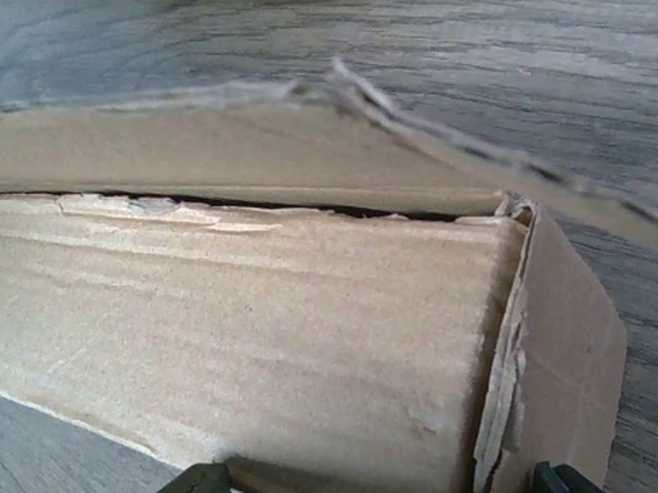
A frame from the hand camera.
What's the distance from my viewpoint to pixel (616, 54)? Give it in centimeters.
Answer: 18.2 centimeters or so.
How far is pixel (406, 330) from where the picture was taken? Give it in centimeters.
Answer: It's about 8.9 centimeters away.
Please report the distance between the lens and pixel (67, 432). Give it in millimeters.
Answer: Roughly 258 millimeters from the viewpoint.
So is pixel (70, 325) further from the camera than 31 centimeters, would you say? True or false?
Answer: false
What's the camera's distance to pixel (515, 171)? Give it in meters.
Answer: That's 0.186 meters.
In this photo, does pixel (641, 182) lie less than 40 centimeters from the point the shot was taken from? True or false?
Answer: true
